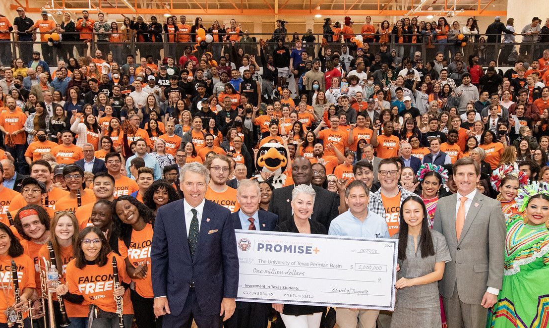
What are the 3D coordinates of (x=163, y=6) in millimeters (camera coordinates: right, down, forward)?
(-6770, -9637, 30302)

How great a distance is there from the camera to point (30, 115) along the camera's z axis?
1065 cm

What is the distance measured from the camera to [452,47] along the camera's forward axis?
14.4 m

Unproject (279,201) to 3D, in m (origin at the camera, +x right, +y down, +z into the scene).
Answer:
(0.06, 0.38, 4.61)

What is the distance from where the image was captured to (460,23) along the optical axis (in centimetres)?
3080

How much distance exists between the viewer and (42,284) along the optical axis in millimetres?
3749

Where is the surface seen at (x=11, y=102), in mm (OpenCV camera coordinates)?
(-5764, -1316, 10787)

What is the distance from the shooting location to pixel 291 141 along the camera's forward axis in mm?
8845

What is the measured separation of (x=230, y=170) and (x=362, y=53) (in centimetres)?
1001

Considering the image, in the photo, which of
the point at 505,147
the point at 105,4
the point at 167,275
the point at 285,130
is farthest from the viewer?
the point at 105,4

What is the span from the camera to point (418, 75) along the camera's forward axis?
13101mm

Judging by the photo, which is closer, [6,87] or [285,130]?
[285,130]

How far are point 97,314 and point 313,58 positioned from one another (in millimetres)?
11851

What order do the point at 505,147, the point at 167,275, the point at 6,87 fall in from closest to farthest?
the point at 167,275 < the point at 505,147 < the point at 6,87

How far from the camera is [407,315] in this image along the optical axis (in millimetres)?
3671

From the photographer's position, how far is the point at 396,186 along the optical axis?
4565 mm

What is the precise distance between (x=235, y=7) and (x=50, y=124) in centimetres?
2128

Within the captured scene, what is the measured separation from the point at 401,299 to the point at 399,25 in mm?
14128

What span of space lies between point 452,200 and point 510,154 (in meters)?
3.89

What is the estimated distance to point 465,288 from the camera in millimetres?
3588

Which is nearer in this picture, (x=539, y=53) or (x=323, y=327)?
(x=323, y=327)

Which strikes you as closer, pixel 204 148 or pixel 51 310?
pixel 51 310

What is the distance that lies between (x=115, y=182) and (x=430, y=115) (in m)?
6.29
